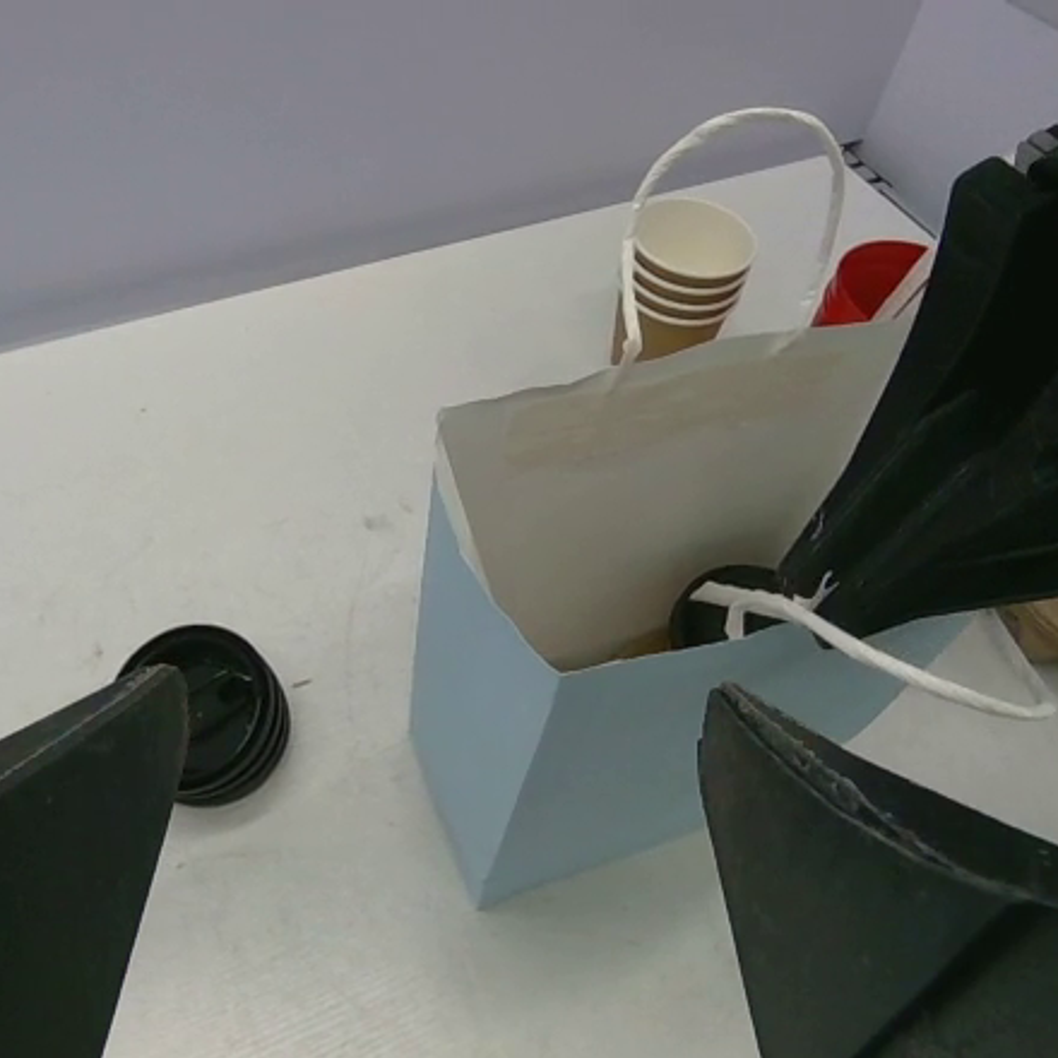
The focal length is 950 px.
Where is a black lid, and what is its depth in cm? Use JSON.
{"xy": [239, 710], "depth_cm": 50.0}
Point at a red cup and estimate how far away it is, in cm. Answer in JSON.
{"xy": [874, 270], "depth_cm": 62.0}
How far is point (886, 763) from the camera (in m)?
0.565
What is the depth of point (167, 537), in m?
0.619
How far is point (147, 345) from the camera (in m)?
0.717
